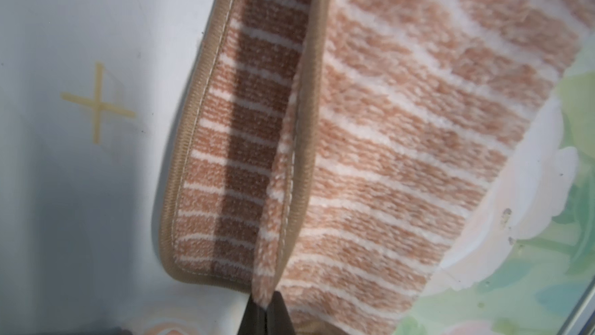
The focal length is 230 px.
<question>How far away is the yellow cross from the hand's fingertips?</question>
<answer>10.7 cm</answer>
